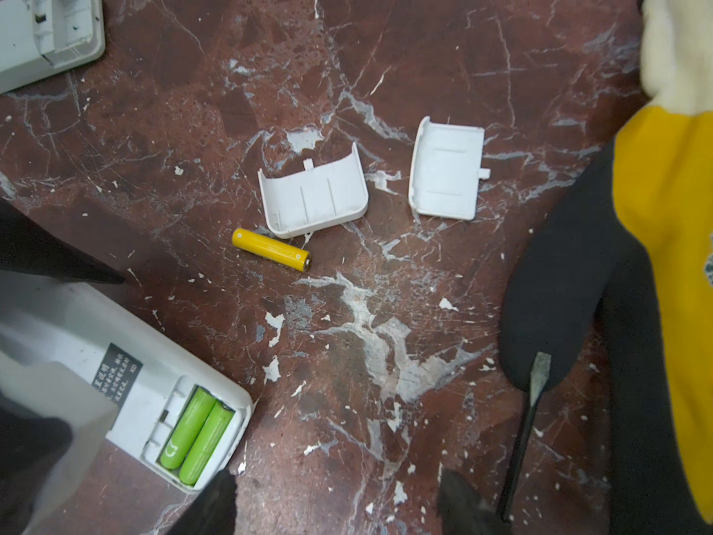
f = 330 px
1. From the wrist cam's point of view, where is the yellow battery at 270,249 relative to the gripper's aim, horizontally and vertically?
Just 1.2 in to the left and 1.2 in up.
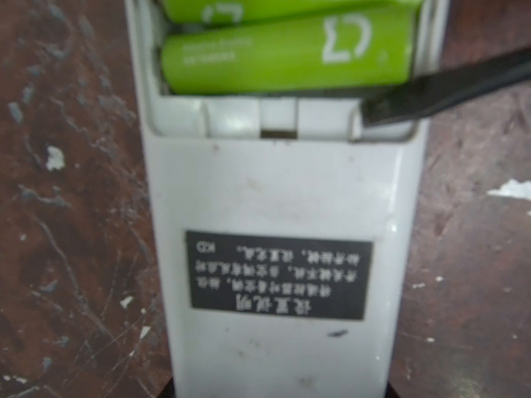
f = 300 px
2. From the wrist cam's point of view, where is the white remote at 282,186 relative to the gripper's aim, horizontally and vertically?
Just 0.0 in to the right and 2.7 in up.
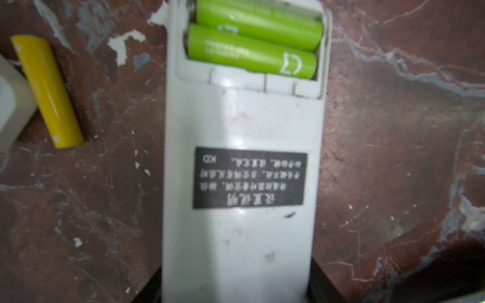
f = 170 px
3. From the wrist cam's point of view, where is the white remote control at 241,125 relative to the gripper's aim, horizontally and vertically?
Just 0.0 in to the right and 2.8 in up.
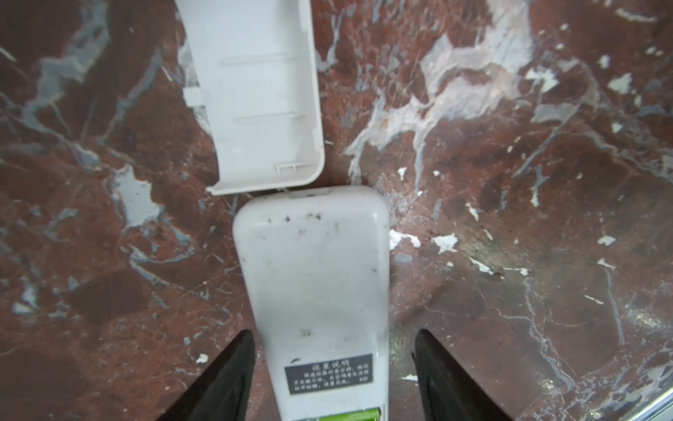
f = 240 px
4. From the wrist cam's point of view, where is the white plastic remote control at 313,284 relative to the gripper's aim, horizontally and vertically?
Just 0.3 in to the left and 1.1 in up.
